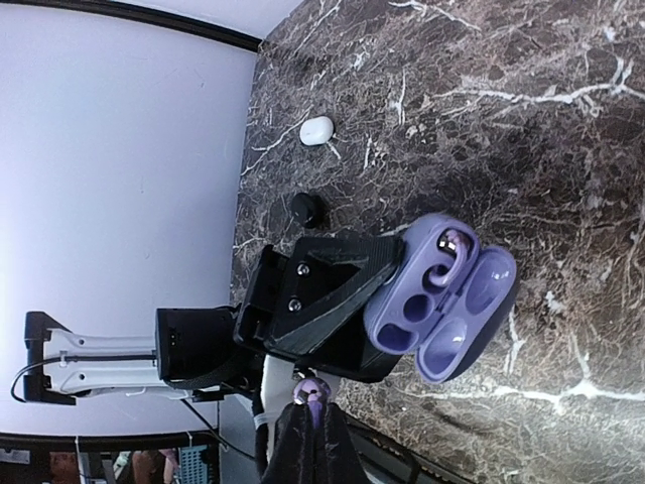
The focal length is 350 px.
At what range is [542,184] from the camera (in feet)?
0.731

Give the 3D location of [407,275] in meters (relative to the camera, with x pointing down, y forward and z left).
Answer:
(0.013, 0.132, -0.037)

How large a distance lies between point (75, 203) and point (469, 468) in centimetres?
78.7

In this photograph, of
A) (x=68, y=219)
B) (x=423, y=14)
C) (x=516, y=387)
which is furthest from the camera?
(x=68, y=219)

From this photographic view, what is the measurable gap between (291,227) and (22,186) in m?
0.579

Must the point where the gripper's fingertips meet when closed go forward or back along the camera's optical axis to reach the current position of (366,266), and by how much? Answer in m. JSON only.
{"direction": "forward", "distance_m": 0.054}

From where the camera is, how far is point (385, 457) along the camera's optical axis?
1.068 feet

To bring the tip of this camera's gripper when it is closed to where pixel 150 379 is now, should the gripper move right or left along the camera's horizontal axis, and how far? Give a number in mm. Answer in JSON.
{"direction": "left", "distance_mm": 150}

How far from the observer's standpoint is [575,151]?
0.199 m

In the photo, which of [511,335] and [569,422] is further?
[511,335]

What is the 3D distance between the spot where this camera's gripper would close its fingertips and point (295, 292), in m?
0.088

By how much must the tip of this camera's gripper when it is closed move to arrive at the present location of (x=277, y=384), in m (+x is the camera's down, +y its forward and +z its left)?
(0.031, 0.097, 0.021)

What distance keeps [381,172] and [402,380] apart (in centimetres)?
22.6

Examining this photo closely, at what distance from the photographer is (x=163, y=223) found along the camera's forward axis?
71.2 cm

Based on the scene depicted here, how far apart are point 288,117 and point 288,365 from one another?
1.594 feet

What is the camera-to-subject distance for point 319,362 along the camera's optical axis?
0.181 metres

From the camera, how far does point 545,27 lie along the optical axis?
210 millimetres

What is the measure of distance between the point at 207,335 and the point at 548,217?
0.268 meters

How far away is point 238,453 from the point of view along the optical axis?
65.3cm

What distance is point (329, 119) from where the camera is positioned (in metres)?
0.457

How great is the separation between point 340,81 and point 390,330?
0.419 meters

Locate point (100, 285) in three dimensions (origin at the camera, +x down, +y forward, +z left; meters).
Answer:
(0.091, 0.636, 0.453)

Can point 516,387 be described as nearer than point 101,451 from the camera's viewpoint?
Yes

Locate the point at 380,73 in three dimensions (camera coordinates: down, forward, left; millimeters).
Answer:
(-211, 389, -84)

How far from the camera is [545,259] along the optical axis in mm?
218

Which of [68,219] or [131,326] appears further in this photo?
[131,326]

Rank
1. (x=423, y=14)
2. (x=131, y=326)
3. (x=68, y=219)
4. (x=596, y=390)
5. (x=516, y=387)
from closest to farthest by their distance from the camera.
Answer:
1. (x=596, y=390)
2. (x=516, y=387)
3. (x=423, y=14)
4. (x=68, y=219)
5. (x=131, y=326)
